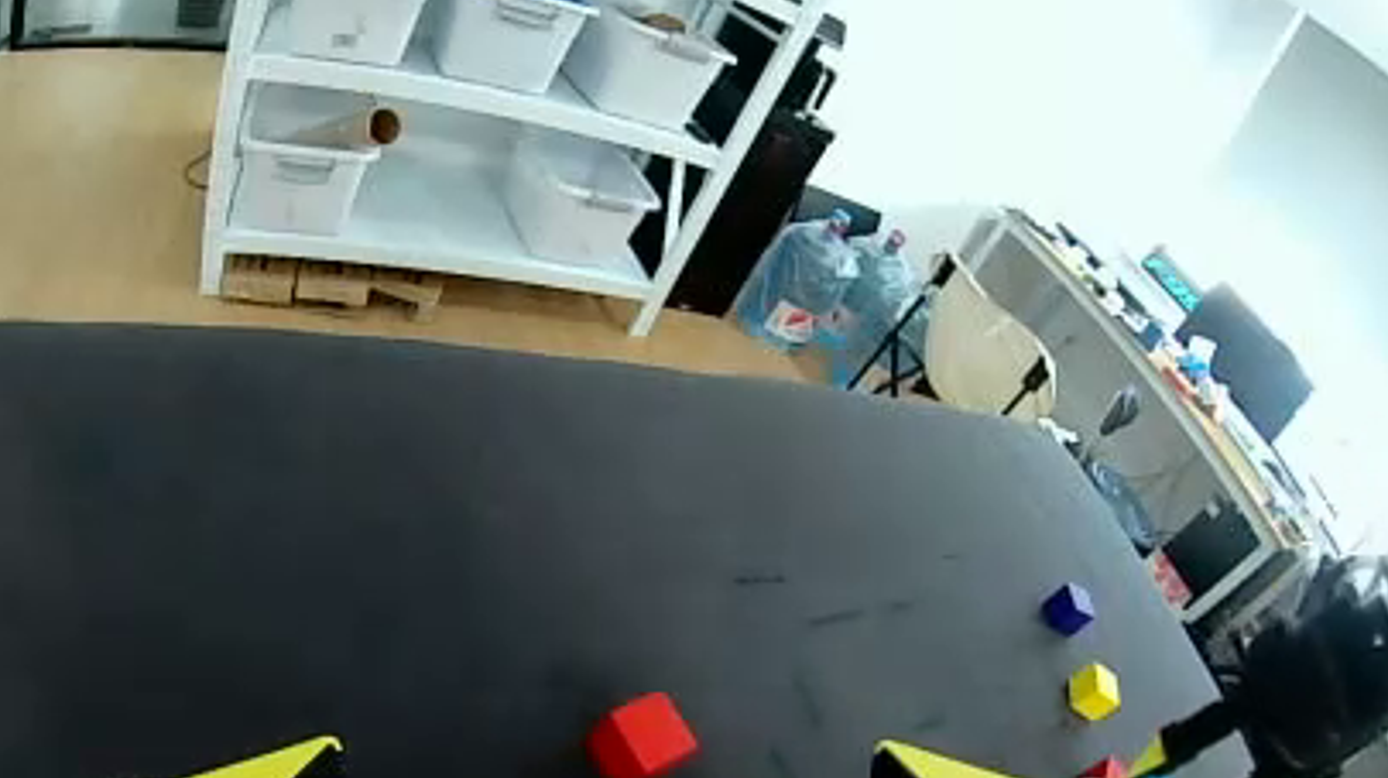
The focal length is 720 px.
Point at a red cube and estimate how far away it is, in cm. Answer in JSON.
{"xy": [646, 738], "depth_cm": 28.1}
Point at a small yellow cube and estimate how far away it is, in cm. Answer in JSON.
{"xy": [1094, 694], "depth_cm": 44.2}
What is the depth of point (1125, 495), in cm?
177.8
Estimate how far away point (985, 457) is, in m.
0.671
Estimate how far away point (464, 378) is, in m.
0.426
